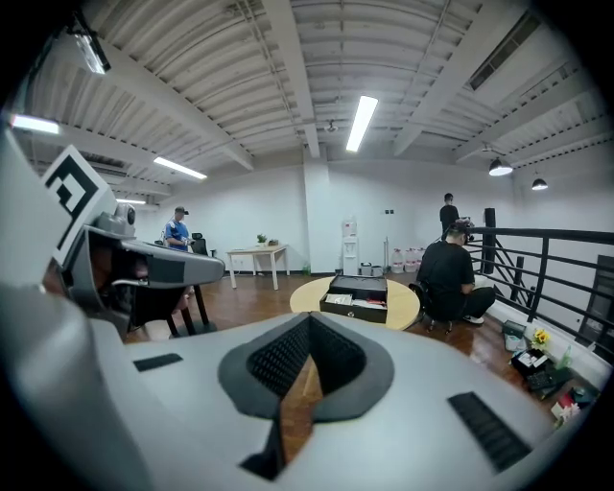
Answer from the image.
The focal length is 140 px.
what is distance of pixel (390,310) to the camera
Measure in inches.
about 18.4in
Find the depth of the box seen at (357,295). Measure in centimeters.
about 55.8cm
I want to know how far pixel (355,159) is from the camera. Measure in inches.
about 115.3in
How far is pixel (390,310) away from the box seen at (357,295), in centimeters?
about 14.2cm
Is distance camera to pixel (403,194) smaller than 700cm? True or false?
true
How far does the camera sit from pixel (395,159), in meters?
about 2.768m
